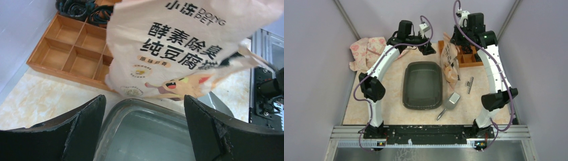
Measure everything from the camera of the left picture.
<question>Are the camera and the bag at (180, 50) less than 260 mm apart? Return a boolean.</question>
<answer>True</answer>
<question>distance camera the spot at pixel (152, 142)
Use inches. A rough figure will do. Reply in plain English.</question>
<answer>The distance between the lens and the spot at pixel (152, 142) is 16 in.</answer>
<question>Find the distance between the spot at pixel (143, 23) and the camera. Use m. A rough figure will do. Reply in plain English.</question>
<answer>Seen from the camera, the spot at pixel (143, 23) lies at a depth of 0.16 m.</answer>
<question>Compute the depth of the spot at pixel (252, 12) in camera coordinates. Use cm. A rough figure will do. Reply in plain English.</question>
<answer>The range from the camera to the spot at pixel (252, 12) is 14 cm.</answer>
